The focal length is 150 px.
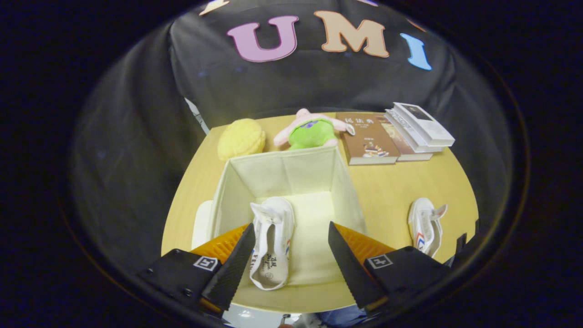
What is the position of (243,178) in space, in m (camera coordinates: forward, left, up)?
(0.290, 0.104, -0.021)

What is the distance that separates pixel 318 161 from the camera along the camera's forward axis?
26.5 centimetres

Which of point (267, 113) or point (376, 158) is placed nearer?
point (376, 158)

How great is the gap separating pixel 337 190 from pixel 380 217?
0.530 feet

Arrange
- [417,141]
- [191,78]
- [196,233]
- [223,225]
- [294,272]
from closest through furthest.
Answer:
[223,225], [294,272], [196,233], [417,141], [191,78]

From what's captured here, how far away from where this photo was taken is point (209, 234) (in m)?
0.160

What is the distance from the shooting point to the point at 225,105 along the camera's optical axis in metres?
0.672

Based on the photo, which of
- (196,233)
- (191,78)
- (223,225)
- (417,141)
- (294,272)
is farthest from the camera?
(191,78)

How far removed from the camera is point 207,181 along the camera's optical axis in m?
0.462

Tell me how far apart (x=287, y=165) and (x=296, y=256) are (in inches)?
8.72

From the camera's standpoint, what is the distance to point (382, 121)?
506mm

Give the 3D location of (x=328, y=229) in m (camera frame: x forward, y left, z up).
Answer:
(0.303, -0.074, -0.152)

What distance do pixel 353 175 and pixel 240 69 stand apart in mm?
706

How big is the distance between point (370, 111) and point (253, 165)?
2.459 feet

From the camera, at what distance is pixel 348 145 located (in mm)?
424

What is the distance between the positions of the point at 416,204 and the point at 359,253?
12.83 inches

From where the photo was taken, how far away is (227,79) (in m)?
0.544

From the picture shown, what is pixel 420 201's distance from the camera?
0.271 meters

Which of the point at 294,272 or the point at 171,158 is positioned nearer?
the point at 294,272

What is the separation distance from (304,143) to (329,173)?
0.138m

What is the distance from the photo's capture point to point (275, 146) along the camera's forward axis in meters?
0.476

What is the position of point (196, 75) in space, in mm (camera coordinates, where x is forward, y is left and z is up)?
(474, 503, 552)

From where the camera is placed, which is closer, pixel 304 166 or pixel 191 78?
pixel 304 166
